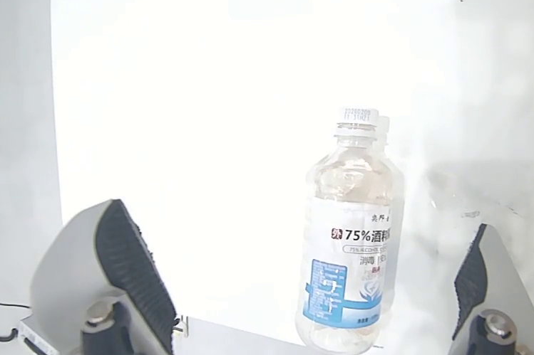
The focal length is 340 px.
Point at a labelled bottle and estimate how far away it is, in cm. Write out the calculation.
Pixel: (349, 188)
Opposite edges: (337, 353), (356, 108)
Size in pixels = sqrt((356 - 337)^2 + (353 - 108)^2) = 246 px
Physical size: about 17.6 cm
Distance = focal length * physical size / size in pixels = 340 * 17.6 / 246 = 24.3 cm
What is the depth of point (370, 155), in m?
0.24
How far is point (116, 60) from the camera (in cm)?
33.1
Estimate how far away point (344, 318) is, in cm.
23.9
